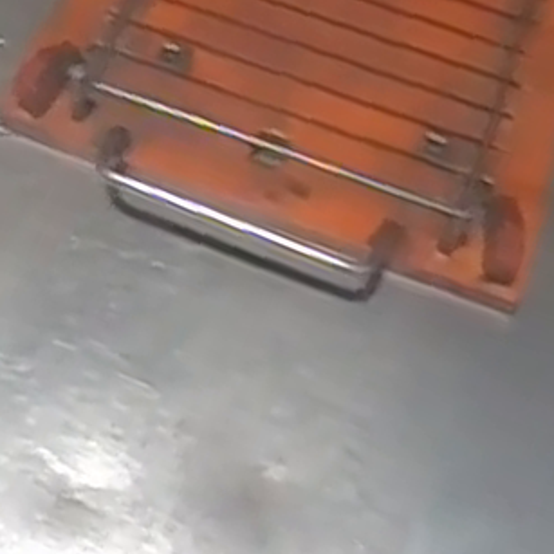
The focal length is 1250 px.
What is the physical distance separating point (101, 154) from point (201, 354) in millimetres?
100

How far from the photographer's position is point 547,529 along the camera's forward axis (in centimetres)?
52.3

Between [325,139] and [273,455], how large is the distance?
0.147m

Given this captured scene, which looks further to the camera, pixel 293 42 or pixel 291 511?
pixel 293 42

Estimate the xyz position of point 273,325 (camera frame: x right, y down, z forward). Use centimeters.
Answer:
(-0.2, 2.1, 54.6)

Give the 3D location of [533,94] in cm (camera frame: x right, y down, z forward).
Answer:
(12.1, -8.7, 59.9)

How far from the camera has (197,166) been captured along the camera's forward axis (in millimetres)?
565

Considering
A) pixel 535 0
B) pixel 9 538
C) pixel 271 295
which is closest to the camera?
pixel 9 538

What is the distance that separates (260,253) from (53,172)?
10.0 centimetres

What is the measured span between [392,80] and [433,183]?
61 millimetres

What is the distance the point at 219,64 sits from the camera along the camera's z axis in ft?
1.930

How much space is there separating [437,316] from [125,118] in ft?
0.541

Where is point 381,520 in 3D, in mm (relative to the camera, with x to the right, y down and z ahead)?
(41, 96, 514)

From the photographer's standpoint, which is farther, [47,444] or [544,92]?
[544,92]

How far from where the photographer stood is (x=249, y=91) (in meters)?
0.583

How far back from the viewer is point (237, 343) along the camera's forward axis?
543mm

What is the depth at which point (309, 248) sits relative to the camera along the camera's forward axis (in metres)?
0.558

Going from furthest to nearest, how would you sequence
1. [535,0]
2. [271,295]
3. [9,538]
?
[535,0], [271,295], [9,538]

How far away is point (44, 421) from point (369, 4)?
26.0cm

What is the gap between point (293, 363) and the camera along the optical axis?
21.19 inches

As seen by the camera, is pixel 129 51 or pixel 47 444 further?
pixel 129 51

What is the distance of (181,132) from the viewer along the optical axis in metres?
0.567

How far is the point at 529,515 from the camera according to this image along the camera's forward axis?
524mm
